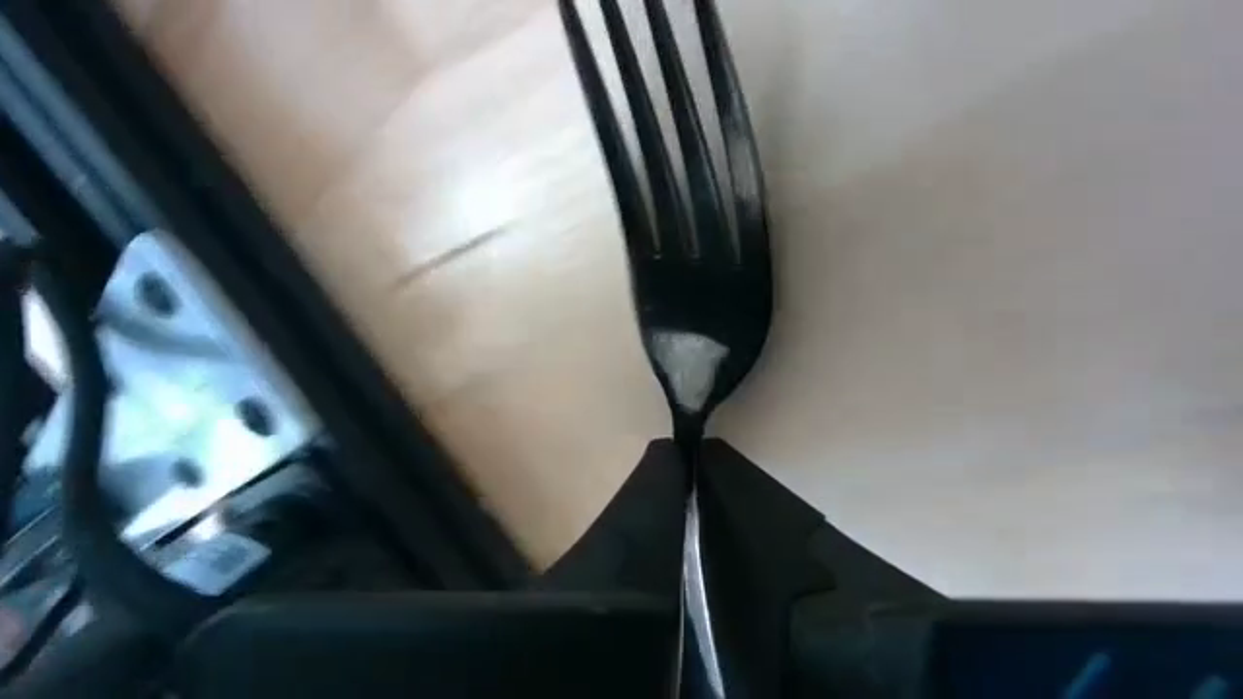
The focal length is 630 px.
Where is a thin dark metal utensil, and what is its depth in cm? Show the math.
Pixel: (702, 259)
Edge pixels: (628, 241), (764, 208)
Size in the image = √((764 − 628)² + (241 − 208)²) = 140 px
Real size ≈ 2.0 cm
Distance = focal length × real size / size in the image = 630 × 2.0 / 140 = 9.0 cm
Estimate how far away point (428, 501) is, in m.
0.132
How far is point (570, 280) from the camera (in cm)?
10.2
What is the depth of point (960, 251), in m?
0.074
